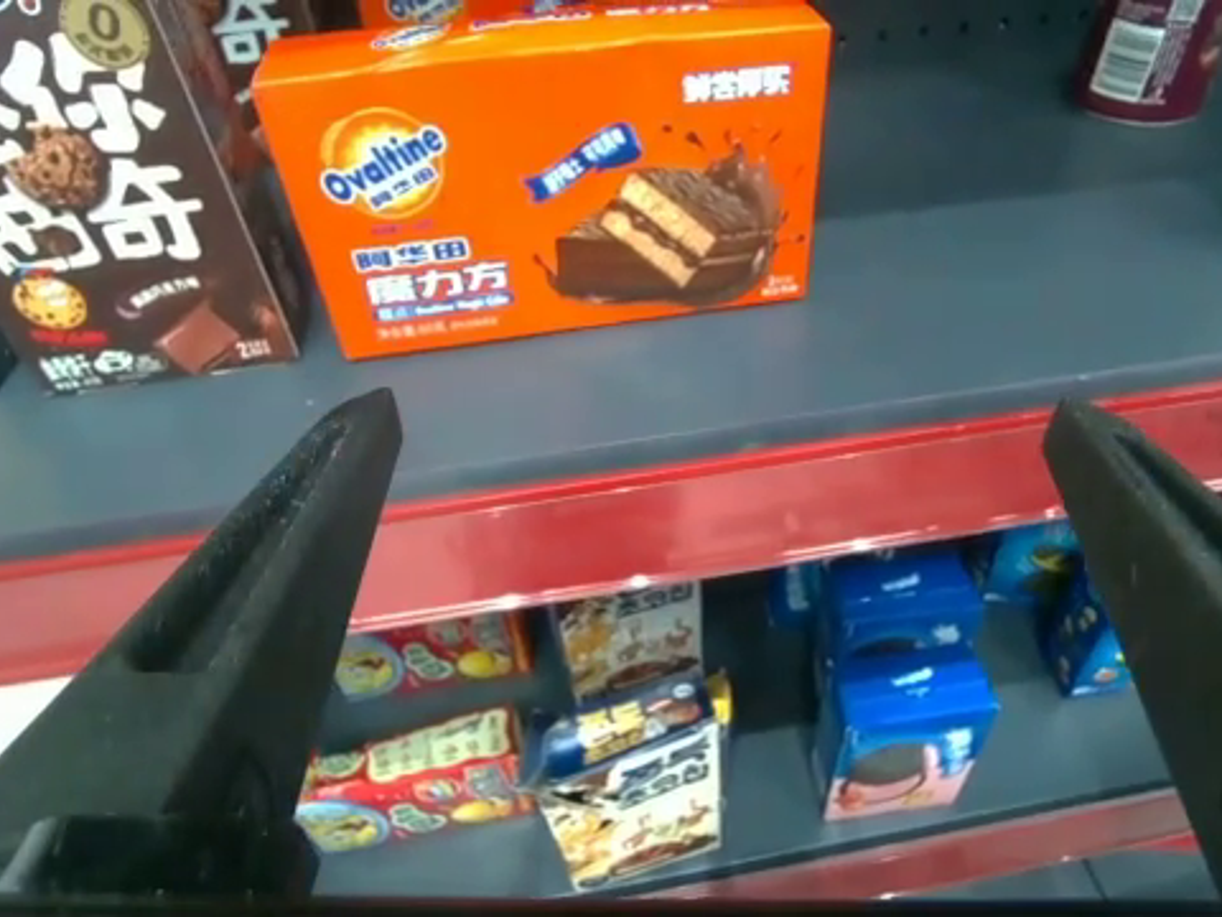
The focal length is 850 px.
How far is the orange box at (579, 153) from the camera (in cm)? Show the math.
True span ≈ 17.3 cm
Endpoints: (289, 194), (824, 120)
Apparent span = √((824 - 289)² + (194 - 120)²) = 540 px
Depth = focal length × true span / apparent span = 850 × 17.3 / 540 = 27.2 cm
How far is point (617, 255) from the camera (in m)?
0.299
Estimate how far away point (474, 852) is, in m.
0.581
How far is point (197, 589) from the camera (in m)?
0.087
